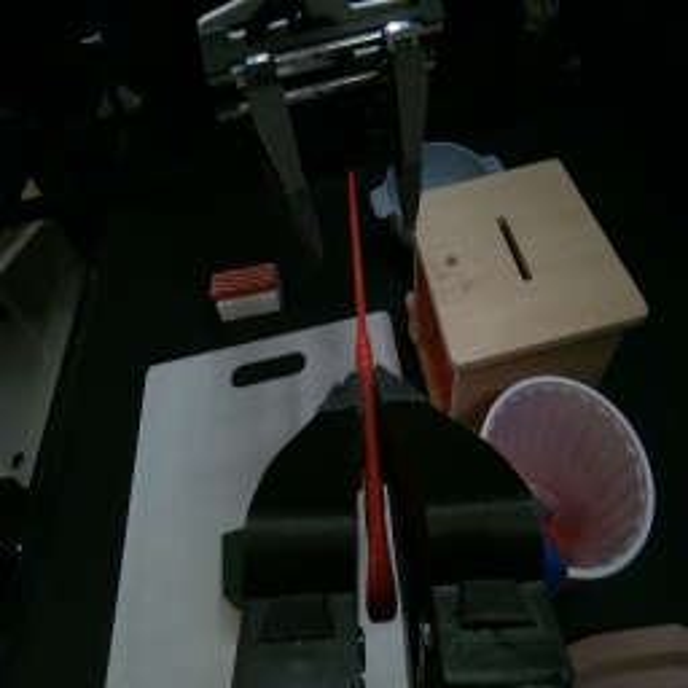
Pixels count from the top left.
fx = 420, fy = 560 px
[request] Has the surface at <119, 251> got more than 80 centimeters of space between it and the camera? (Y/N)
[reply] N.
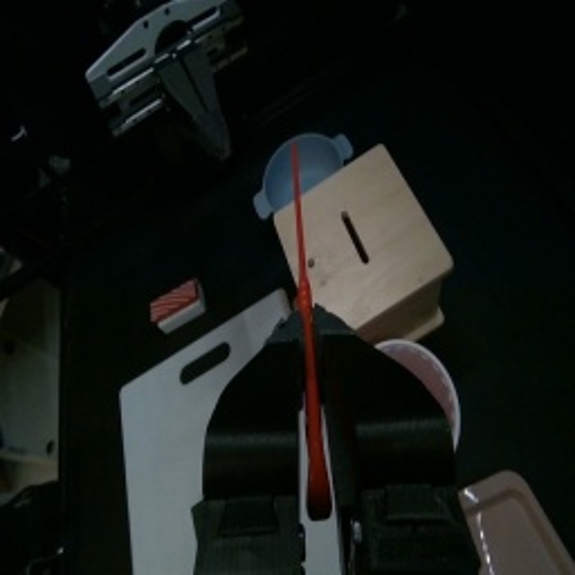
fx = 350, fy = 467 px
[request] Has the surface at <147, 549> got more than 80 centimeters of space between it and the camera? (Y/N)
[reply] N.
